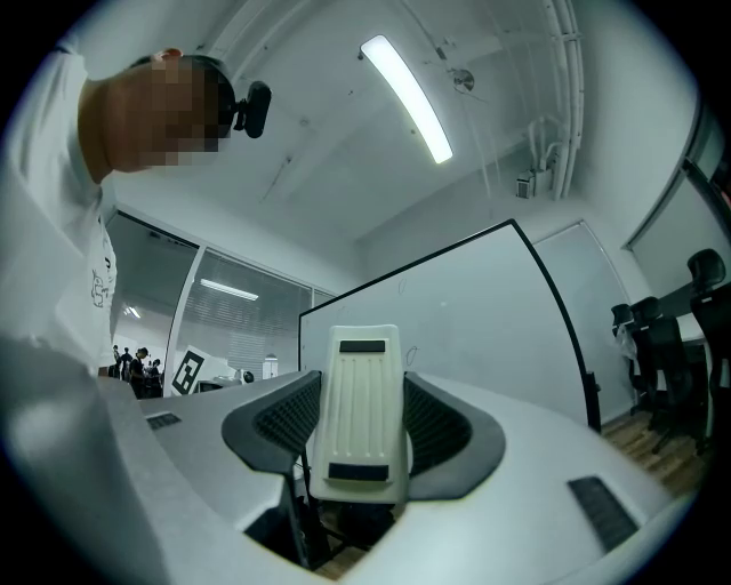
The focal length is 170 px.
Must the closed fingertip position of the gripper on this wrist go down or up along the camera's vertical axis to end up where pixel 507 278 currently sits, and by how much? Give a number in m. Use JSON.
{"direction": "up", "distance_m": 0.096}

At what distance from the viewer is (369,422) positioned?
3.35 inches

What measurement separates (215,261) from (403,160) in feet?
8.275

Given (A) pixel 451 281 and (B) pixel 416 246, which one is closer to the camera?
(A) pixel 451 281

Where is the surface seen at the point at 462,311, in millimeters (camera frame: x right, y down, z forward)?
(326, 68, 540)

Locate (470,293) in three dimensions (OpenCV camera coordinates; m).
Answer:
(0.357, 0.006, 0.540)

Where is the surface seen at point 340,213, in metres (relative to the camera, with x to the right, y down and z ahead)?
(-0.411, -1.288, 2.677)

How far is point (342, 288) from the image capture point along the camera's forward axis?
2.586m

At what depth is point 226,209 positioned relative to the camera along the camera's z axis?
1485 millimetres

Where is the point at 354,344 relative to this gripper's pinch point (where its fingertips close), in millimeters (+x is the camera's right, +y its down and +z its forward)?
(0, -19, 2)

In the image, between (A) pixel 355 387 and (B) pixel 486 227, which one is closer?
(A) pixel 355 387

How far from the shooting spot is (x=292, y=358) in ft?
5.348

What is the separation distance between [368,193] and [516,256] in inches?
95.89

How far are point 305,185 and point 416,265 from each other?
2.276 meters

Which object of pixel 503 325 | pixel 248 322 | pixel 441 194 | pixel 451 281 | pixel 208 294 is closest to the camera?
pixel 503 325

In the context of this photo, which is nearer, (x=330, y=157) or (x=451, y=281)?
(x=451, y=281)

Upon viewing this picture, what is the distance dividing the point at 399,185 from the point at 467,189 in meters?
1.101

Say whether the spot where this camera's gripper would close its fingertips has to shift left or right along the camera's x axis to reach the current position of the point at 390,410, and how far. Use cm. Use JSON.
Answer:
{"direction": "right", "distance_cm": 2.1}

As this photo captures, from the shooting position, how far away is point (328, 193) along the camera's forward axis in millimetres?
2327

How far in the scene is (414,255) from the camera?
8.635ft

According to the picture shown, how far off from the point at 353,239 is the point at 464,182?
7.220ft

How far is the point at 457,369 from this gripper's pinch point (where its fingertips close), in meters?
0.527

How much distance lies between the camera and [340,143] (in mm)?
1712

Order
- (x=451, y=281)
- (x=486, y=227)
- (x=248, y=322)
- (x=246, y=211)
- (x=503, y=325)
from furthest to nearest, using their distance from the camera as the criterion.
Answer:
(x=486, y=227)
(x=246, y=211)
(x=248, y=322)
(x=451, y=281)
(x=503, y=325)

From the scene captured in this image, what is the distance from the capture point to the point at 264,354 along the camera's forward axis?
141.4cm

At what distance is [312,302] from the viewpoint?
6.765ft

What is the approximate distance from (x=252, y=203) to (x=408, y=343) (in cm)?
230.3
